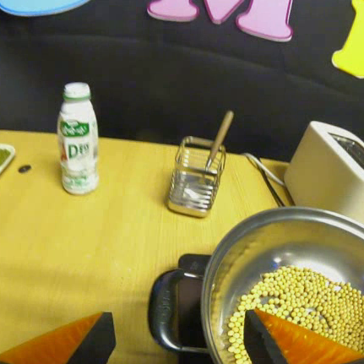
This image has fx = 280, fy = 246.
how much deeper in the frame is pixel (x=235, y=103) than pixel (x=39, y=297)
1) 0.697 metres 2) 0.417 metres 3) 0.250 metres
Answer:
2
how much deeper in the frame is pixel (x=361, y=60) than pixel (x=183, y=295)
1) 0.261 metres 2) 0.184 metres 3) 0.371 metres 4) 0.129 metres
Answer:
3
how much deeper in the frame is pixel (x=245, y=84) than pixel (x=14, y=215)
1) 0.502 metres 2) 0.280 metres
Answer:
2
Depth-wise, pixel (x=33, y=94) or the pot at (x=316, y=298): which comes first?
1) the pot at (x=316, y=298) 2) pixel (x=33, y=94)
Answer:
1
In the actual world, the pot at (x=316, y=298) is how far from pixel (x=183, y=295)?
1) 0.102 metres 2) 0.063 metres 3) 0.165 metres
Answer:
3
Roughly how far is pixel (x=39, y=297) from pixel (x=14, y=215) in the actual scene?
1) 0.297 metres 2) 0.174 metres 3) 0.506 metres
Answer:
2
